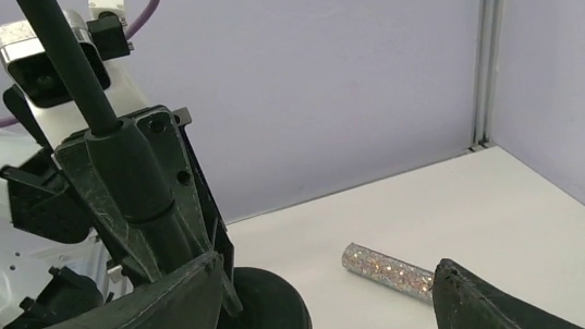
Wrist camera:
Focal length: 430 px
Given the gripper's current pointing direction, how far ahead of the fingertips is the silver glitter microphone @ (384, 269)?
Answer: 23.5 cm
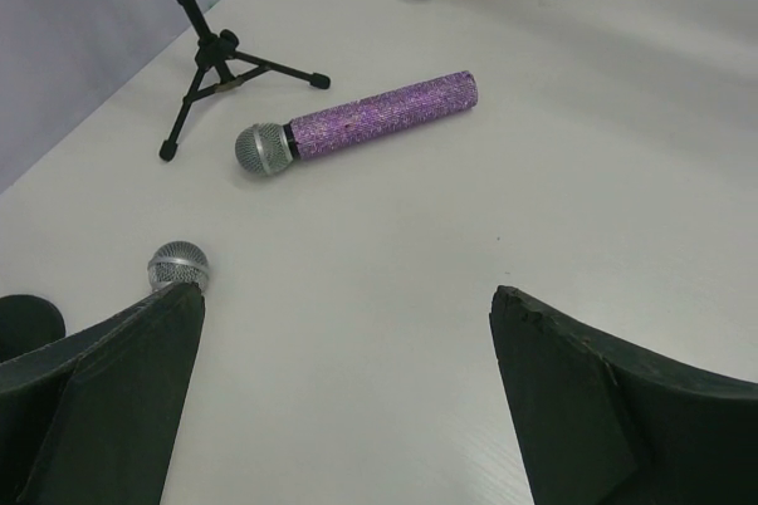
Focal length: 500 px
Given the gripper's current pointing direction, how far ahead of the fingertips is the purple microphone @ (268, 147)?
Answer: 27.3 cm
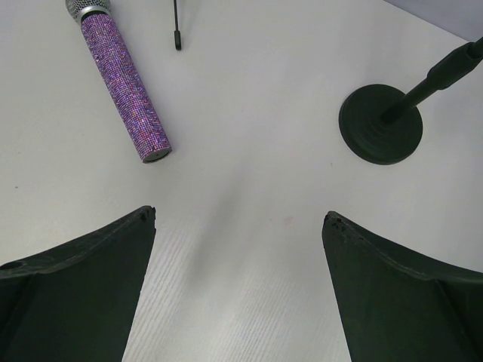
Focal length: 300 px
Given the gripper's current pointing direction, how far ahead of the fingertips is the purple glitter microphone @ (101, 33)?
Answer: 26.2 cm
